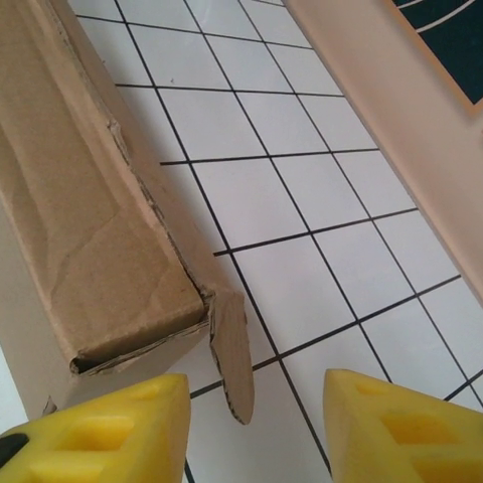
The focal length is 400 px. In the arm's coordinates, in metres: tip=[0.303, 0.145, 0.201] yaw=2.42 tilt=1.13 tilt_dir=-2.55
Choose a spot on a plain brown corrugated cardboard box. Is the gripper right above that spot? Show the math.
Plain brown corrugated cardboard box: pixel (103, 284)
Where the gripper would land: (103, 467)
Offset right in the image ≈ -0.036 m
Offset up in the image ≈ 0.036 m
Image right, in the arm's axes = (cos(yaw), sin(yaw)) = (cos(2.42), sin(2.42)) = (-0.751, 0.661)
Image up, in the arm's axes = (-sin(yaw), cos(yaw)) = (-0.661, -0.751)
Move = offset right × image right + offset up × image up = -0.036 × (-0.751, 0.661) + 0.036 × (-0.661, -0.751) = (0.003, -0.051) m
New position = tip + move = (0.303, 0.145) + (0.003, -0.051) = (0.306, 0.094) m
Distance to move = √(0.003² + (-0.051)²) = 0.051 m
Lined up (within 0.02 m)? 0.051 ≥ 0.02, so no
